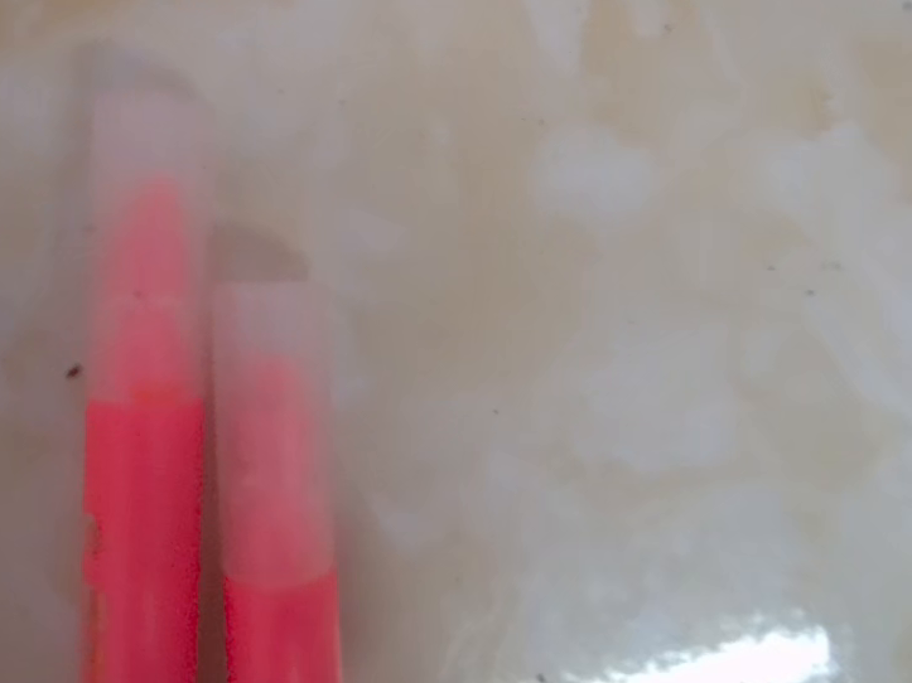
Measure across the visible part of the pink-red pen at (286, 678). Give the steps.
Physical size ≈ 1.5 cm
Endpoints: (229, 681), (340, 676)
Size in pixels = √((340 - 229)² + (681 - 676)²) = 111 px
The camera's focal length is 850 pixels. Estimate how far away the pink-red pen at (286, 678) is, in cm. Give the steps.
Distance = focal length × physical size / size in pixels = 850 × 1.5 / 111 = 11.5 cm
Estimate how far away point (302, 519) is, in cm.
11.2
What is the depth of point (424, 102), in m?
0.12
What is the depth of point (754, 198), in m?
0.12
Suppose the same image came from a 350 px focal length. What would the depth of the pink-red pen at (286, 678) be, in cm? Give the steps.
Distance = focal length × physical size / size in pixels = 350 × 1.5 / 111 = 4.7 cm
